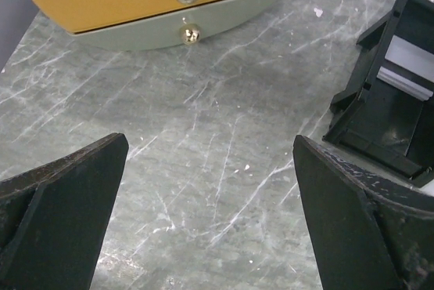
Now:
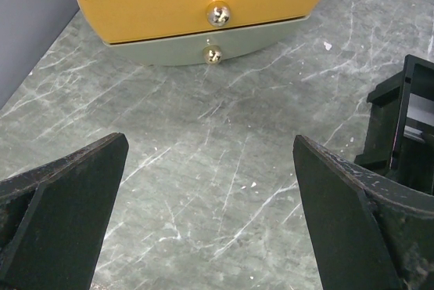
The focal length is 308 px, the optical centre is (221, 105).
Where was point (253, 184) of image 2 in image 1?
[247, 167]
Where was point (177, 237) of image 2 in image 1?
[172, 227]
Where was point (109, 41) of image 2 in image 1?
[73, 31]
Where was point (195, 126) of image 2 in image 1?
[181, 111]
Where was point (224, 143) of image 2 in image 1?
[212, 127]
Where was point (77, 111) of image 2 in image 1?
[55, 106]
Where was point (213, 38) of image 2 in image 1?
[190, 15]
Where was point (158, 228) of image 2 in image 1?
[151, 220]
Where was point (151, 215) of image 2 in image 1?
[143, 207]
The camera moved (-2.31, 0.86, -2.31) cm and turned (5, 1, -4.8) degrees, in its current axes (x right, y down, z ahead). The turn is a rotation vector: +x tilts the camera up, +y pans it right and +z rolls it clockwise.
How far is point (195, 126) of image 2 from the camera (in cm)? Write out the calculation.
Match in image 1: (181, 111)
Lens distortion: small
Corrected for the turn = (181, 111) rotated by (-5, -1, 4.8) degrees = (174, 134)
Shift in x = 174 − 195 = -21 px
Pixels from centre = 174 − 221 = -47 px
Depth = (focal length × move right − pixels from centre × move ahead) ÷ shift = (308 × (-2.31) − (-47) × (-2.31)) ÷ (-21) = (-711.48 − 108.57) ÷ (-21) = -820.05 ÷ (-21) = 39.0 cm
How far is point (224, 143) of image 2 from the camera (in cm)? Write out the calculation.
Match in image 1: (212, 127)
Lens distortion: small
Corrected for the turn = (212, 127) rotated by (-5, -1, 4.8) degrees = (204, 153)
Shift in x = 204 − 224 = -20 px
Pixels from centre = 204 − 221 = -17 px
Depth = (focal length × move right − pixels from centre × move ahead) ÷ shift = (308 × (-2.31) − (-17) × (-2.31)) ÷ (-20) = (-711.48 − 39.27) ÷ (-20) = -750.75 ÷ (-20) = 37.5 cm
